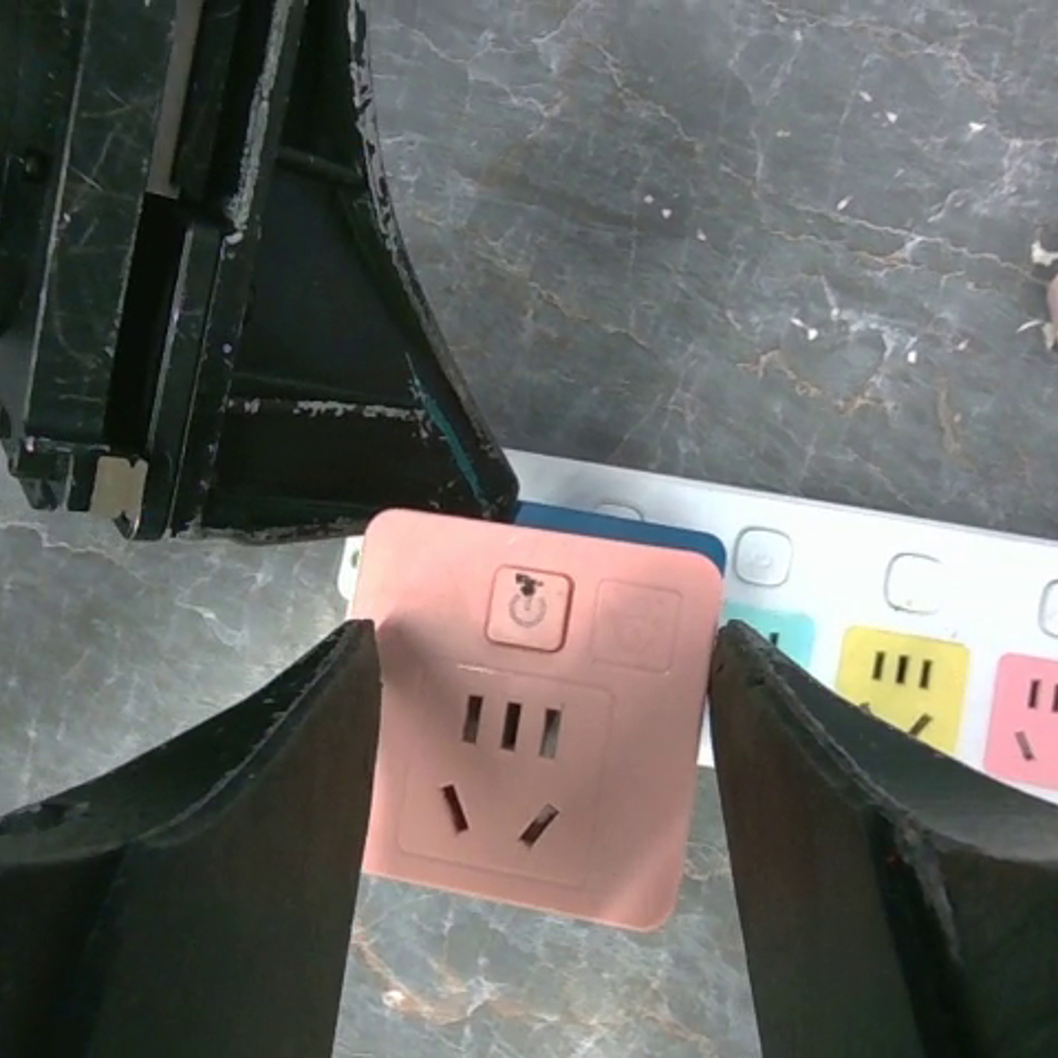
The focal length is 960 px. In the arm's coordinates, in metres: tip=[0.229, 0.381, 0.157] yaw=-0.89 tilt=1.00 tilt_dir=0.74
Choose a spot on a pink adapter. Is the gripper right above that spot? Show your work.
Pink adapter: at (543, 627)
Going straight down, the gripper lands at: (545, 639)
Offset right in the picture ≈ 0.000 m
Offset up in the picture ≈ 0.001 m
Picture right, in the arm's axes = (cos(yaw), sin(yaw)) = (cos(-0.89), sin(-0.89)) = (0.629, -0.777)
Picture up, in the arm's axes = (-sin(yaw), cos(yaw)) = (0.777, 0.629)
Move = offset right × picture right + offset up × picture up = 0.000 × (0.629, -0.777) + 0.001 × (0.777, 0.629) = (0.001, 0.001) m
New position = tip + move = (0.229, 0.381) + (0.001, 0.001) = (0.230, 0.382) m
Distance to move = √(0.001² + 0.001²) = 0.001 m
Lined up (within 0.02 m)? 0.001 < 0.02, so yes
